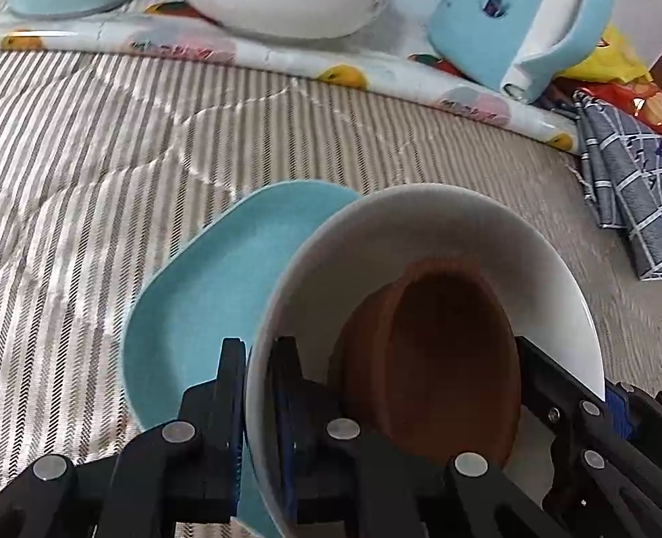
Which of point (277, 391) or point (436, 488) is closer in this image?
point (436, 488)

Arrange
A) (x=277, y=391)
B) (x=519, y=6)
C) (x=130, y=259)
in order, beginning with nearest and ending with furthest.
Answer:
(x=277, y=391) → (x=130, y=259) → (x=519, y=6)

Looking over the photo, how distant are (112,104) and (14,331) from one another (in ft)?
0.513

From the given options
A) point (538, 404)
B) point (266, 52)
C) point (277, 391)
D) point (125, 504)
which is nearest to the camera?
point (125, 504)

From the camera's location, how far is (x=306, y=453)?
7.5 cm

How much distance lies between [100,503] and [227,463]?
0.086 ft

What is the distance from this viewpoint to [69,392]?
0.495ft

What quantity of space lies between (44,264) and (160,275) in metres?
0.075

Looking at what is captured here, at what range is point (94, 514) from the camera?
5.9 cm

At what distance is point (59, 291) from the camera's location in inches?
6.59

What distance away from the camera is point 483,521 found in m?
0.059

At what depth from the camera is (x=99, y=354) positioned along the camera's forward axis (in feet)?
0.535

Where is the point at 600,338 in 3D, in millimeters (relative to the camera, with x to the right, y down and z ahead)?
(224, 59, 286)

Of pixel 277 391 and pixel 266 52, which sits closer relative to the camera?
pixel 277 391

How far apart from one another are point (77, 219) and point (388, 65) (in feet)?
0.824

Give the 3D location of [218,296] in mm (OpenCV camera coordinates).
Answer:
(-49, 12, 179)

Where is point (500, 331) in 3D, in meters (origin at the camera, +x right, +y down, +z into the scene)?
(0.058, 0.021, 0.132)

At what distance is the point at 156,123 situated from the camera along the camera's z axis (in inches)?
9.02

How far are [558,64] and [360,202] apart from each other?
0.310m

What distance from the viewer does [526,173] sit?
342 millimetres

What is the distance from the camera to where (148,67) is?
24.6cm

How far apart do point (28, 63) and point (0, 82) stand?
0.087 feet

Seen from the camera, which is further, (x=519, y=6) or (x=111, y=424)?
(x=519, y=6)
